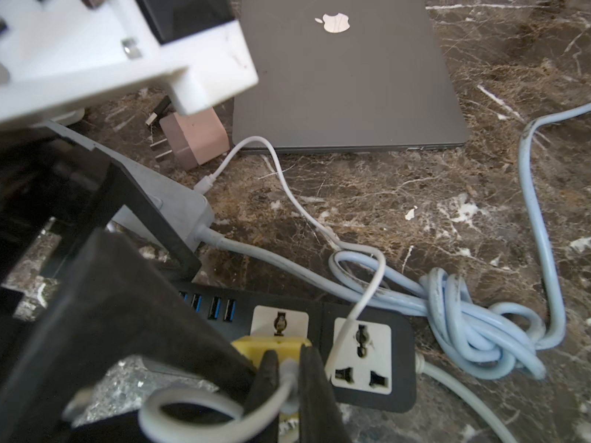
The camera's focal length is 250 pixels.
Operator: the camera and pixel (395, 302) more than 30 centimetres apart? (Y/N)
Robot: N
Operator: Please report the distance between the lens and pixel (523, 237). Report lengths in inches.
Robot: 8.1 inches
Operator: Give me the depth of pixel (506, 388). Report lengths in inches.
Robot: 6.7 inches
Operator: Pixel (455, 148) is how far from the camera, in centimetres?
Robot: 23.5 centimetres
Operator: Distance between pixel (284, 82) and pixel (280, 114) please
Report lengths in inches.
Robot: 1.5 inches
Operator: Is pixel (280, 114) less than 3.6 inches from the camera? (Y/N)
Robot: N
